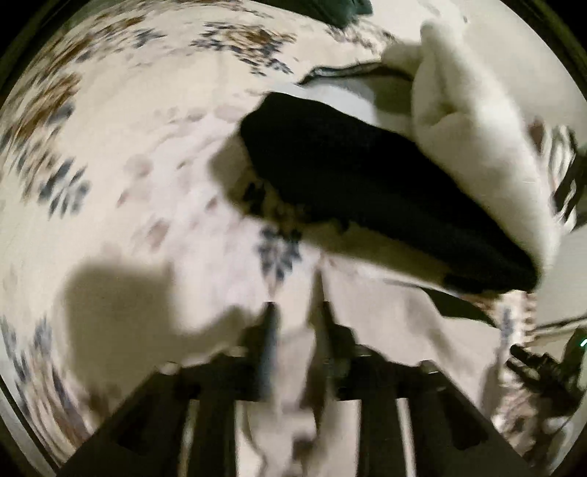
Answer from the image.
Q1. Estimate depth: the spot at (294, 70). (in centimetres)
A1. 29.3 centimetres

Q2. Say how far the spot at (188, 96) is from the spot at (186, 145). (in centimetres)
A2. 9.0 centimetres

Q3. Say the depth of the spot at (189, 321). (in centimetres)
A3. 15.8 centimetres

Q4. What's the distance from my viewpoint to the spot at (186, 145)? (in centimetres)
A4. 19.8 centimetres

Q5. Now determine: the spot at (188, 96) or the spot at (288, 314), which is farther from the camera?
A5. the spot at (188, 96)

Q6. What's the depth of the spot at (199, 114) in this frame? (in centimetres)
A6. 21.4 centimetres

